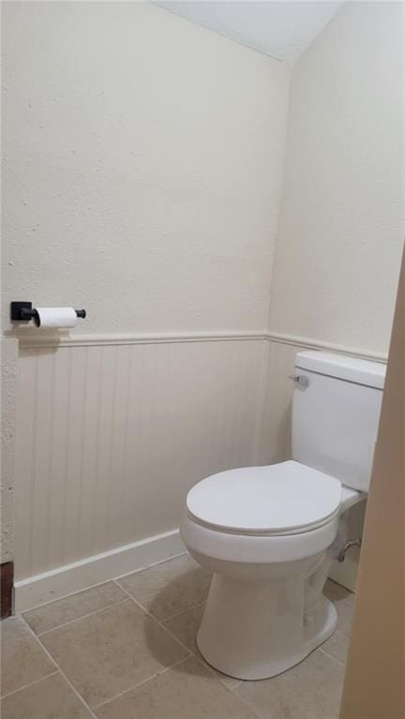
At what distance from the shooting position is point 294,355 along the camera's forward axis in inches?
78.6

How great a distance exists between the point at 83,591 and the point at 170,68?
66.9 inches

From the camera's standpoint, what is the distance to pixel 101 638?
4.95 feet

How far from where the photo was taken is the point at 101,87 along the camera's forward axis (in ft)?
4.89

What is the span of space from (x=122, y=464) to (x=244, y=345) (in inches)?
26.1

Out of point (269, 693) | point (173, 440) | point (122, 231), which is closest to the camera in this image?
point (269, 693)

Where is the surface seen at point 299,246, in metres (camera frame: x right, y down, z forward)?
(0.37, -0.43, 1.97)

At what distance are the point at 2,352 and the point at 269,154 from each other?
1.23 m

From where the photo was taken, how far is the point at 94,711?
1260 millimetres

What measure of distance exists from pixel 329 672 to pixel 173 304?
3.97 ft

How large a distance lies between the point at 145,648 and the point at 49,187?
1322mm

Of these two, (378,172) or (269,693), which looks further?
(378,172)

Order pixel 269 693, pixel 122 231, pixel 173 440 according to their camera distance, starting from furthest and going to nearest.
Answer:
pixel 173 440
pixel 122 231
pixel 269 693

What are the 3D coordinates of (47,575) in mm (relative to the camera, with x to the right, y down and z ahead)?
(-487, 677, 1639)

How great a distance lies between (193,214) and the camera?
70.4 inches

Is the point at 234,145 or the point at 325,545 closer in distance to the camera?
the point at 325,545

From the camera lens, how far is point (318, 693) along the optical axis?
1374 millimetres

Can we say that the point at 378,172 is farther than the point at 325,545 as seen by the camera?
Yes

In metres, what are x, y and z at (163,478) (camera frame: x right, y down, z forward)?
(-0.14, 0.43, 1.91)

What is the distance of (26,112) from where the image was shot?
1.36m

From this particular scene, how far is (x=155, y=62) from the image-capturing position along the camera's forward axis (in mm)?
1589

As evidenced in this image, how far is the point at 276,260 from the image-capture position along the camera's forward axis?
207 cm

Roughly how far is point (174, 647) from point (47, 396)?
814 mm
